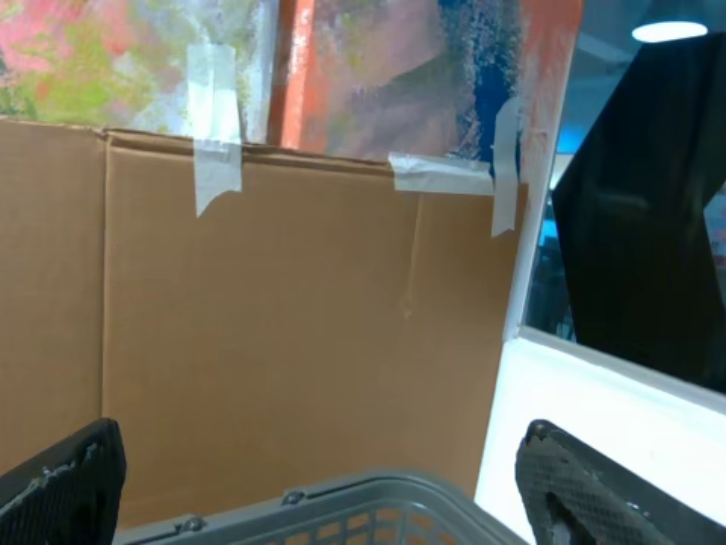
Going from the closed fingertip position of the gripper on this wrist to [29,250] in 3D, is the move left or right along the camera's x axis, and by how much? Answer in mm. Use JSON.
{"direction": "left", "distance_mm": 269}

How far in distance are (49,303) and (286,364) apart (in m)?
0.257

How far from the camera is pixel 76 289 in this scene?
41.3 centimetres

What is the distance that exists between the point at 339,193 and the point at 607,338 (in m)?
0.446

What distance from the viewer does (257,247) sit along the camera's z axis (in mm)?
510

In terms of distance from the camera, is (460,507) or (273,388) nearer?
(460,507)

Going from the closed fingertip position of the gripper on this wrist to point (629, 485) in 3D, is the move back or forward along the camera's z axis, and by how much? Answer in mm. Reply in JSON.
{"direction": "back", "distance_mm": 24}

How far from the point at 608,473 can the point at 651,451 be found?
2.315ft

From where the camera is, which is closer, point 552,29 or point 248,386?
point 248,386

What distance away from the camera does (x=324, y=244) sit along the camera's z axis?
0.559 m

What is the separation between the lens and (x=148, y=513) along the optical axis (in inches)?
19.72

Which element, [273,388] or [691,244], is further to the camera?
[691,244]

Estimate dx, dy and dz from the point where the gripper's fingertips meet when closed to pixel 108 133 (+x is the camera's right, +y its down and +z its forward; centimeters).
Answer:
(-21.0, -15.3, 30.9)

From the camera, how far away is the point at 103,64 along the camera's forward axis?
0.397 m

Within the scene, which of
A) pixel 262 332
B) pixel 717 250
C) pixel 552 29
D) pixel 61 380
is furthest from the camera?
pixel 552 29

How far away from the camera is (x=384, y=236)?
24.00 inches

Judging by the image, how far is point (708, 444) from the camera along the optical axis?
2.024 feet

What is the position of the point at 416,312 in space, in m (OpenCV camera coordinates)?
(0.070, 0.054, 0.671)

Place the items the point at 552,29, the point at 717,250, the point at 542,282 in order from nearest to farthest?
the point at 717,250 < the point at 552,29 < the point at 542,282

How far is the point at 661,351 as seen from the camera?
67.2 centimetres

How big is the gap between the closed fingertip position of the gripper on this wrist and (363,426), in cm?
59.0

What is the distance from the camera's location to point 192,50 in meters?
0.438

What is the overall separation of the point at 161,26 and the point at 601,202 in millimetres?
609

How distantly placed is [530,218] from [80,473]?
766 mm

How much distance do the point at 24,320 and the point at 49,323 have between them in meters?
0.019

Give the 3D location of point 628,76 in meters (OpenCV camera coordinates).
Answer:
(0.356, -0.265, 0.693)

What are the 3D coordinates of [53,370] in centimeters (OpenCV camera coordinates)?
(-27.8, 8.8, 41.6)
